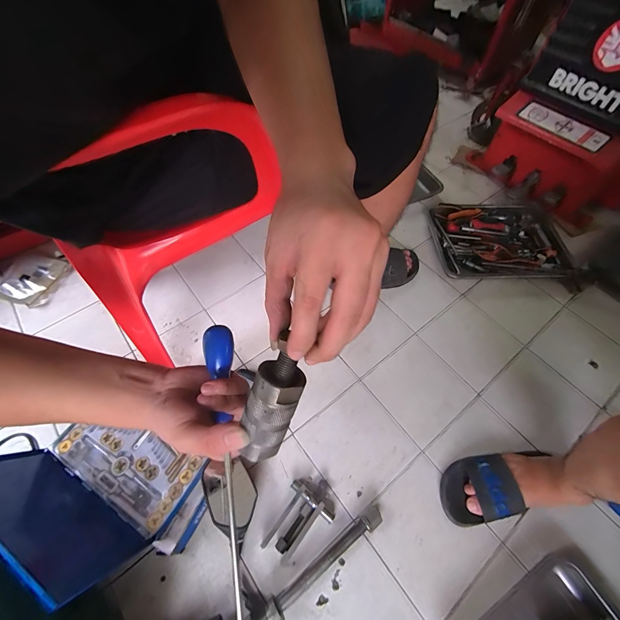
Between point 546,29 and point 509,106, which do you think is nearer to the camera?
point 509,106

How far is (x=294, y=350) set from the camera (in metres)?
0.197

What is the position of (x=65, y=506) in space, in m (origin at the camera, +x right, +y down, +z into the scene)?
(-0.470, 0.378, 0.585)

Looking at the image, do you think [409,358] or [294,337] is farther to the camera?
[409,358]

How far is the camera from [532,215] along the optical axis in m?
1.000

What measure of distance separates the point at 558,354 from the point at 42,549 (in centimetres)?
117.0

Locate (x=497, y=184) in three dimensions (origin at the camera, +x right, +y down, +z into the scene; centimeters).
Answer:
(69.4, -46.6, 112.8)

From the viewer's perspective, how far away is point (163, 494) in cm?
56.7

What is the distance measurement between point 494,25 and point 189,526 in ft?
6.837

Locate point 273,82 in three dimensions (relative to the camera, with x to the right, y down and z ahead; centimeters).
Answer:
(-2.8, -17.7, 23.6)

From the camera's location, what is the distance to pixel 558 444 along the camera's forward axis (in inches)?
26.42

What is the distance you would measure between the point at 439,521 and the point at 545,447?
11.60 inches

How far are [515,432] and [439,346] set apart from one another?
0.245 meters

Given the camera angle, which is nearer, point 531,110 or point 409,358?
point 409,358

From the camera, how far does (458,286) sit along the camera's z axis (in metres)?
0.886

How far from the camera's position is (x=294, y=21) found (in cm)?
25.1

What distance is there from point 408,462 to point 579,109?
41.59 inches

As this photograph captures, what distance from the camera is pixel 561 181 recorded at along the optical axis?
3.215 feet

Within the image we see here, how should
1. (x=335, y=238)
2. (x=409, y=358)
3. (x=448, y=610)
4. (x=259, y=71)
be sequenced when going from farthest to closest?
(x=409, y=358) > (x=448, y=610) > (x=259, y=71) > (x=335, y=238)

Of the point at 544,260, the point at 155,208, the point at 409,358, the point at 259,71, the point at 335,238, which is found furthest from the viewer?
the point at 544,260

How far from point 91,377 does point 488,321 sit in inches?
35.27

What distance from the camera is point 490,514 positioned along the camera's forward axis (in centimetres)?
56.7

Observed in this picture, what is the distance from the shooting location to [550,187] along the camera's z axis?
40.69 inches
